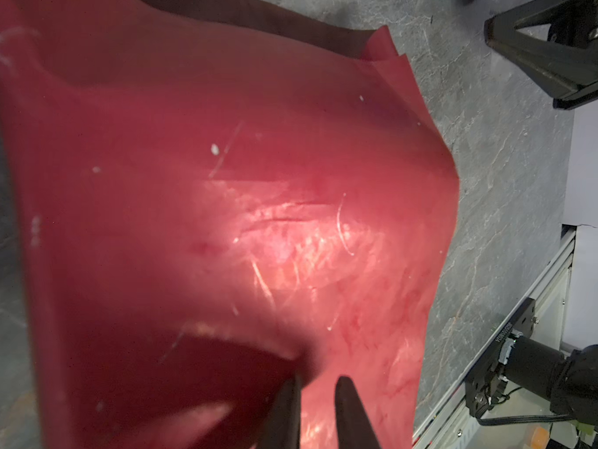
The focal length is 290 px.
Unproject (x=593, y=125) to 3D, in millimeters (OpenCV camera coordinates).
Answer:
(465, -146, 449)

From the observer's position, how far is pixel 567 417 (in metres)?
0.343

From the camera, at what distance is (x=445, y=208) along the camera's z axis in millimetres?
120

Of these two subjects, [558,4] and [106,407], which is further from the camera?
[558,4]

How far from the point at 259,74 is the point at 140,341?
0.069m

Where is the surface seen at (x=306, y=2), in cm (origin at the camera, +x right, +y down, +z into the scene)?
(0.5, -10.9, 15.8)

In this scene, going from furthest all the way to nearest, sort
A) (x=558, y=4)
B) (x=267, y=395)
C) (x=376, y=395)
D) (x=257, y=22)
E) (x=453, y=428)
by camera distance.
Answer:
(x=453, y=428) → (x=558, y=4) → (x=257, y=22) → (x=376, y=395) → (x=267, y=395)

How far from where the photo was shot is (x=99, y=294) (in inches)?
2.40

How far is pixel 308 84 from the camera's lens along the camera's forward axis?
9.2cm

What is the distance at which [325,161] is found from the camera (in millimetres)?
84

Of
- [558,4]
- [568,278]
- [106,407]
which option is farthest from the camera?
[568,278]

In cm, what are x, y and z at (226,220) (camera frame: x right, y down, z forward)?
(-1.7, -0.1, 7.2)

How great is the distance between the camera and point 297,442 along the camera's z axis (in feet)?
0.250

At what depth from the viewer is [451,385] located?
1.131ft

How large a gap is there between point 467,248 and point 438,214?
0.228 meters

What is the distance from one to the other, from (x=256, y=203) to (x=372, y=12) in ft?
0.558

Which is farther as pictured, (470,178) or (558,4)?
(470,178)

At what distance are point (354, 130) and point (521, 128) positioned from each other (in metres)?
0.349

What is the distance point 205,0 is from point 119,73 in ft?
0.301

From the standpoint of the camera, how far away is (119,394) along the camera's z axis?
0.066 m

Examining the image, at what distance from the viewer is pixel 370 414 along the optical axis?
12.2 cm

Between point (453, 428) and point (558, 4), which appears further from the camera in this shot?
point (453, 428)

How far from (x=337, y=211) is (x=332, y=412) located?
0.237 ft
